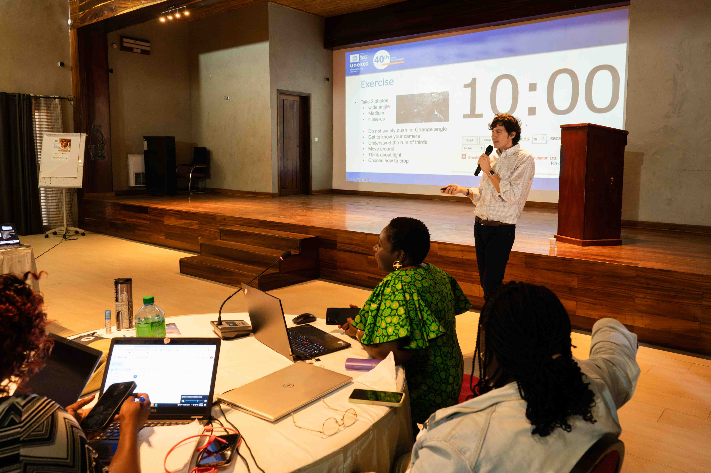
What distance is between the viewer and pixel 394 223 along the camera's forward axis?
6.35 ft

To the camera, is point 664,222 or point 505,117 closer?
point 505,117

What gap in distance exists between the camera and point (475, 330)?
391 cm

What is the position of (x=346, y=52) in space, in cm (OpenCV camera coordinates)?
(-17, -334, 969)

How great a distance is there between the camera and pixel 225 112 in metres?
9.95

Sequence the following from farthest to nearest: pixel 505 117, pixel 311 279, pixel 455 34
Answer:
pixel 455 34
pixel 311 279
pixel 505 117

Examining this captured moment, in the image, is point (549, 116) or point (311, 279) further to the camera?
point (549, 116)

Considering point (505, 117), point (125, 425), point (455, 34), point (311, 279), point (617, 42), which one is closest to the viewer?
point (125, 425)

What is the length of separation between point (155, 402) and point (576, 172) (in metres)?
4.34

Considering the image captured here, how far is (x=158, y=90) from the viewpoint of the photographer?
395 inches

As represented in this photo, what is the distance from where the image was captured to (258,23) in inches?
355

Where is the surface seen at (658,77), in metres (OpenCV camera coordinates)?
(3.46, -1.81, 6.09)

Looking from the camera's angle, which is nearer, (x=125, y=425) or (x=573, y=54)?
(x=125, y=425)

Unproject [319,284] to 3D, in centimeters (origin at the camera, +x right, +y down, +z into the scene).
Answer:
(-36, 48, 532)

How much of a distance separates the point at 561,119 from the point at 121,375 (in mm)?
7102

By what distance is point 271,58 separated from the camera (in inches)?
352

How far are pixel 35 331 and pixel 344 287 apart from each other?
4306mm

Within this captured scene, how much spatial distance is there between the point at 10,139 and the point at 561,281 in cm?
809

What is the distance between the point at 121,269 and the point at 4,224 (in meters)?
1.50

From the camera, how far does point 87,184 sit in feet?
29.8

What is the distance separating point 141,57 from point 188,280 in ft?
19.8

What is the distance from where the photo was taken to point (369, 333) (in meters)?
1.73

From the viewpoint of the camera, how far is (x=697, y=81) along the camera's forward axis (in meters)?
5.86
